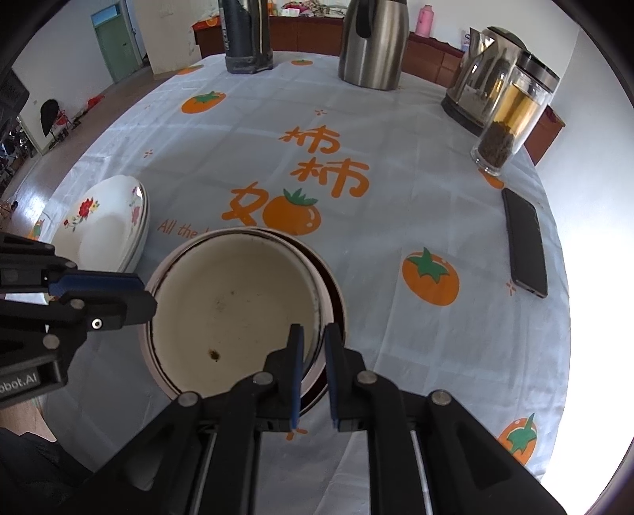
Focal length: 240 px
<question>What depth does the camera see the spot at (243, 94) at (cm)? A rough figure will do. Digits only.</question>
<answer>35</answer>
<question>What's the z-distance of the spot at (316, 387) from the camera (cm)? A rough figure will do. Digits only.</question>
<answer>12</answer>
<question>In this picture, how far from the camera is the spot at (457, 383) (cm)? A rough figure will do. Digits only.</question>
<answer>17</answer>
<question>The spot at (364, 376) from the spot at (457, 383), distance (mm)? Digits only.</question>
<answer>157</answer>
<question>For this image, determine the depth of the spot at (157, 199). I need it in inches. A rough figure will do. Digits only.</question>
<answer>10</answer>
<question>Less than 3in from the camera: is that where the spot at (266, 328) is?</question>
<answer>Nope</answer>
